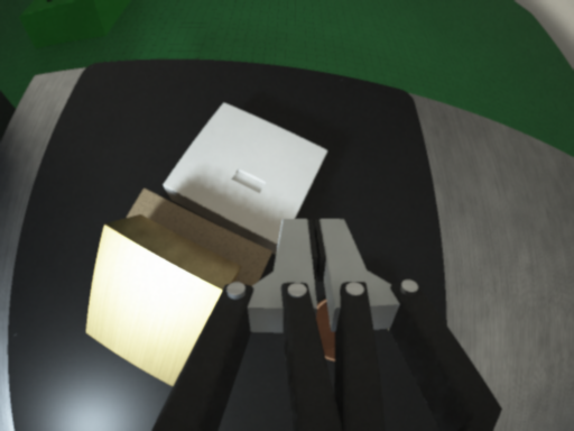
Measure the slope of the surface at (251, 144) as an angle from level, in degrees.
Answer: Approximately 0 degrees
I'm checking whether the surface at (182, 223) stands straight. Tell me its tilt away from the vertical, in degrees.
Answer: Approximately 90 degrees
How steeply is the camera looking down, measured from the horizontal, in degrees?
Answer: Approximately 69 degrees
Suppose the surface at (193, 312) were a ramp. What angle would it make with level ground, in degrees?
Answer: Approximately 30 degrees
